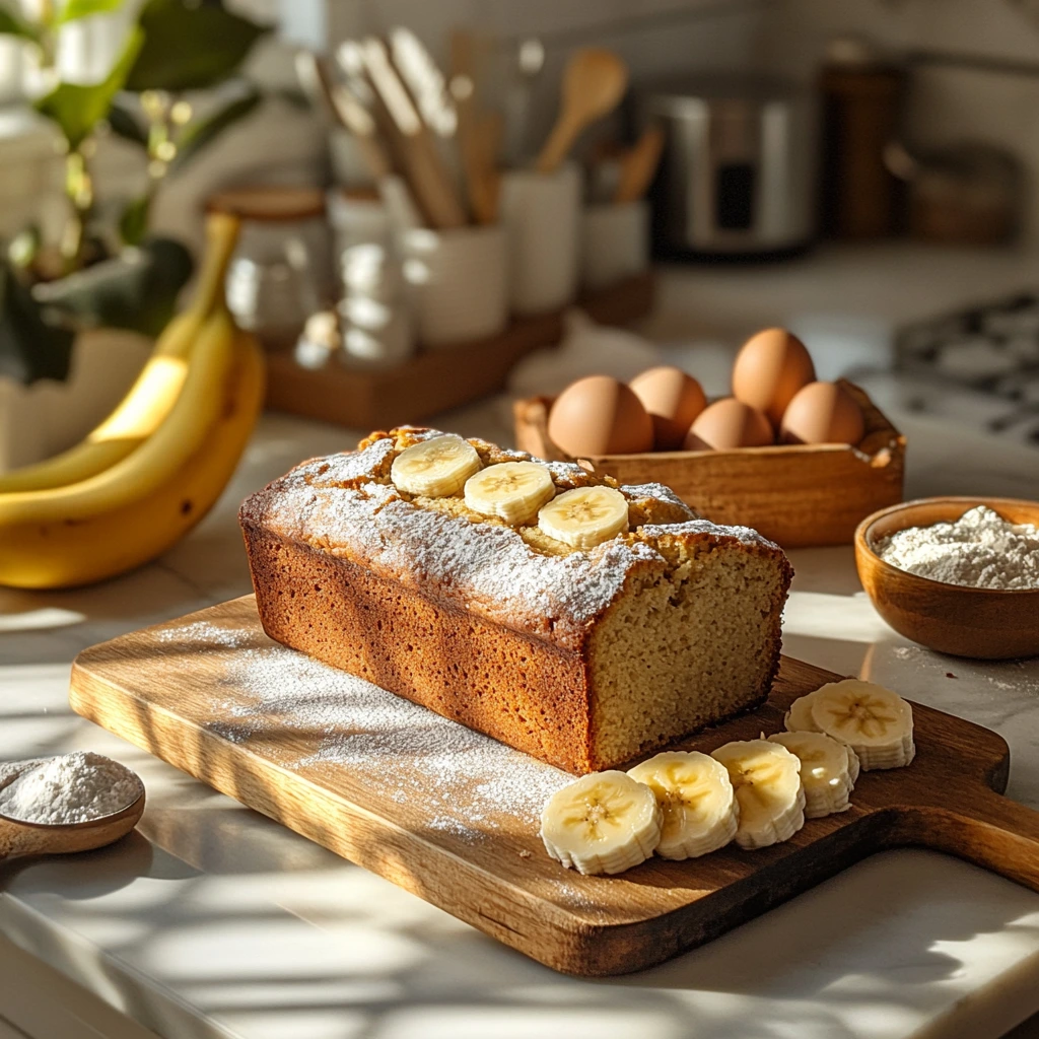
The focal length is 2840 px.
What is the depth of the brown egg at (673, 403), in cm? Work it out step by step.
Edge pixels: (650, 369), (681, 448)
True size parallel to the image plane: about 4.2 cm
Size in pixels = sqrt((681 - 650)^2 + (448 - 369)^2) = 85 px
Depth = focal length * true size / size in pixels = 2840 * 4.2 / 85 = 140.3 cm
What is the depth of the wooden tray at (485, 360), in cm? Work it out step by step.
Edge pixels: (266, 394), (648, 314)
True size parallel to the image plane: about 22.1 cm
Size in pixels = sqrt((648 - 266)^2 + (394 - 314)^2) = 390 px
Depth = focal length * true size / size in pixels = 2840 * 22.1 / 390 = 160.9 cm
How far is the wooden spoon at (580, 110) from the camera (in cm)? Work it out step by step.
Edge pixels: (592, 48), (553, 172)
True size parallel to the image plane: about 8.1 cm
Size in pixels = sqrt((592 - 553)^2 + (172 - 48)^2) = 130 px
Depth = focal length * true size / size in pixels = 2840 * 8.1 / 130 = 177.0 cm
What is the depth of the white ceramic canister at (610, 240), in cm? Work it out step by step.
Edge pixels: (613, 202), (613, 284)
True size parallel to the image plane: about 5.3 cm
Size in pixels = 284 - 202 = 82 px
Depth = focal length * true size / size in pixels = 2840 * 5.3 / 82 = 183.6 cm
